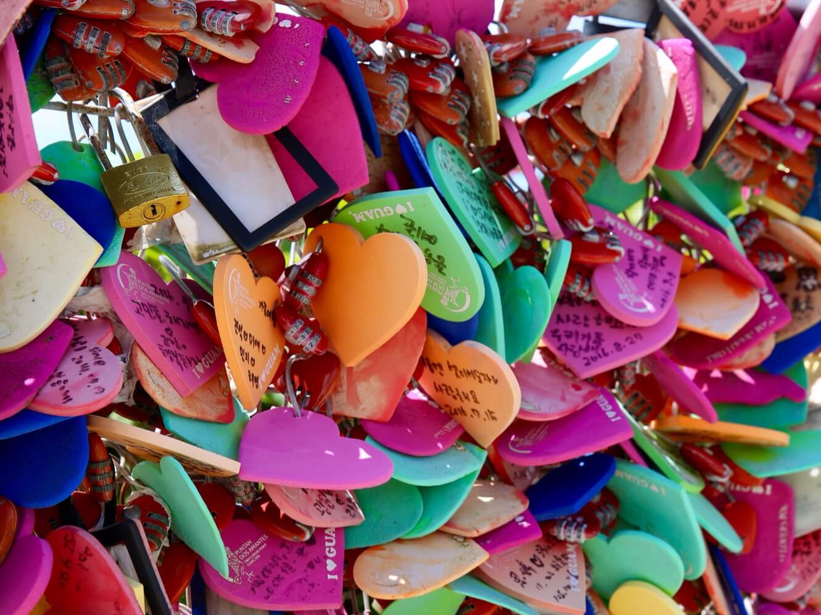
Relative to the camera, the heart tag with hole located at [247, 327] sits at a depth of 91 cm.
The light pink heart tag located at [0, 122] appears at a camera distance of 83 cm.
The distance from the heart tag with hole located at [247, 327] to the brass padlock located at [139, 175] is 9 cm.
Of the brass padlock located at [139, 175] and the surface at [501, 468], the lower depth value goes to the brass padlock located at [139, 175].
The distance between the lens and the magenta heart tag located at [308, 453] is 91 cm.
